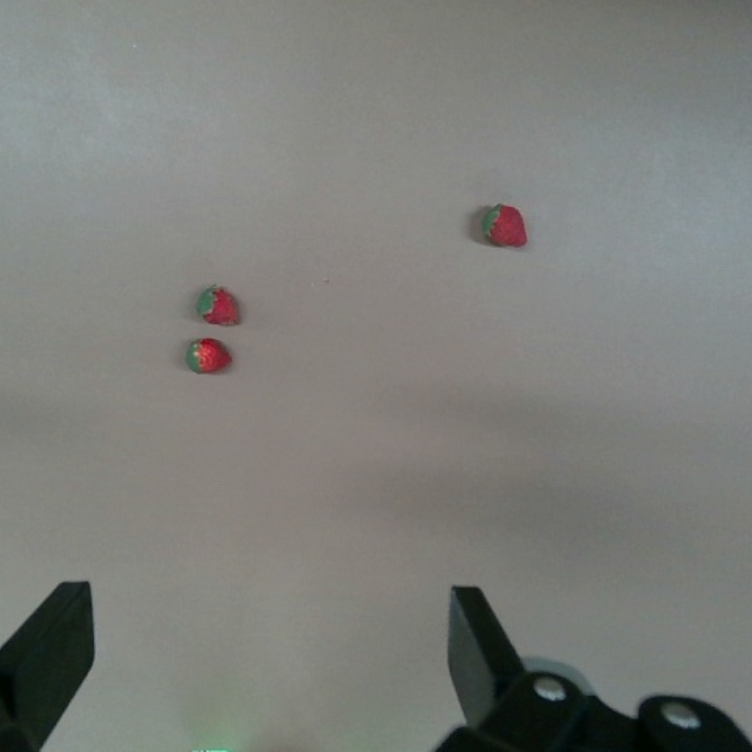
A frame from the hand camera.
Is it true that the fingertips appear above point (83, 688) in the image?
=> yes
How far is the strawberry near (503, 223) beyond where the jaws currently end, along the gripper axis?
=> 35.1cm
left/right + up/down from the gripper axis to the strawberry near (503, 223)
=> 16.7cm right, 14.8cm up
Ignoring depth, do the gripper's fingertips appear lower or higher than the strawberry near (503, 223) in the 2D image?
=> lower
